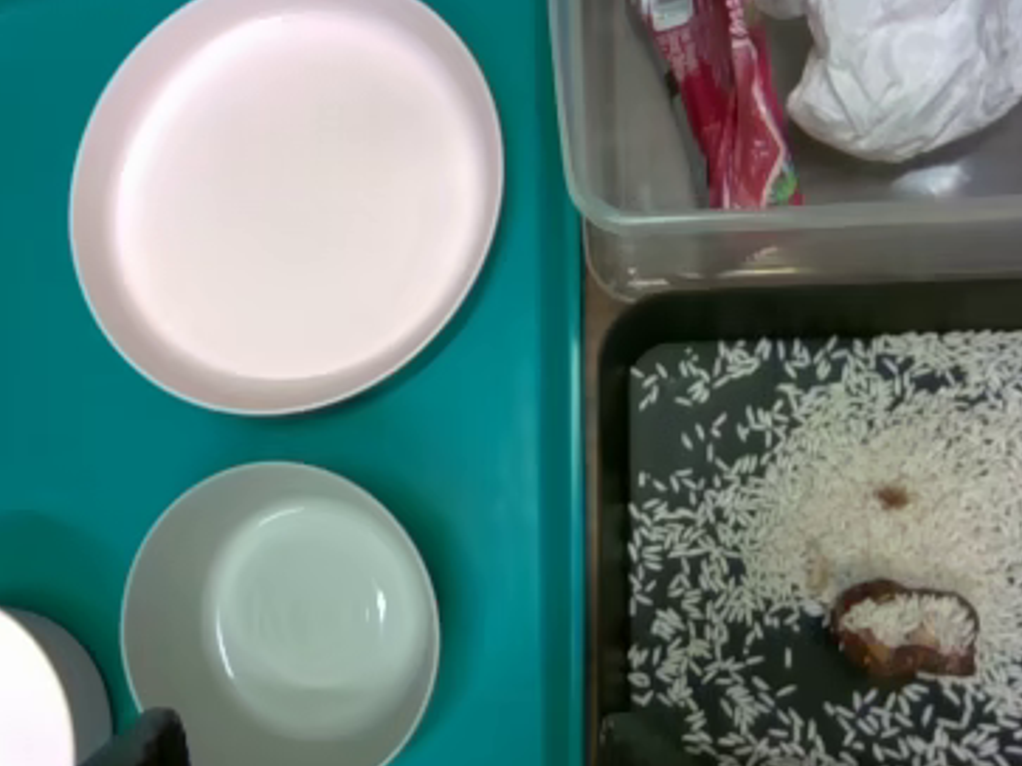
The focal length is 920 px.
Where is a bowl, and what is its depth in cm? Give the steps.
Pixel: (277, 626)
Edges: (122, 633), (437, 633)
Size in pixels = 437 − 122 = 315 px
Actual size ≈ 12.2 cm
Distance from the camera = focal length × actual size / size in pixels = 920 × 12.2 / 315 = 35.6 cm
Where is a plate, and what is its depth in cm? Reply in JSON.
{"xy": [288, 184], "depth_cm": 38.7}
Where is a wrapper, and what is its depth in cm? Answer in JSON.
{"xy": [708, 80], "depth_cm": 33.2}
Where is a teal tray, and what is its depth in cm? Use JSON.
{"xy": [541, 488], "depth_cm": 34.9}
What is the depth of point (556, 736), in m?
0.339
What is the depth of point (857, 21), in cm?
28.5
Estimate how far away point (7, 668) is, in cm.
39.8
